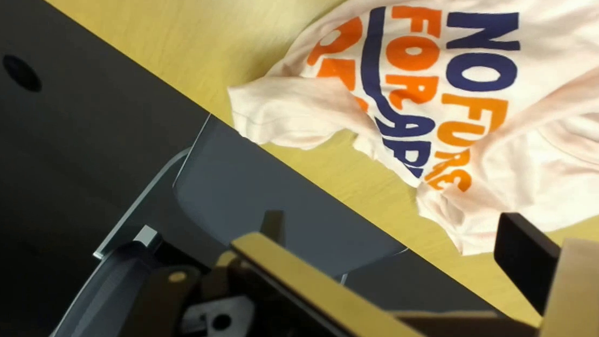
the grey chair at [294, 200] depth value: 834 mm.
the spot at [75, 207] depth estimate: 3020 mm.
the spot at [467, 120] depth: 316 mm.
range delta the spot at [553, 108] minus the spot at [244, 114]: -88 mm.
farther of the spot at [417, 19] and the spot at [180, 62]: The spot at [180, 62].
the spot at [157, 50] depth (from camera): 405 mm.
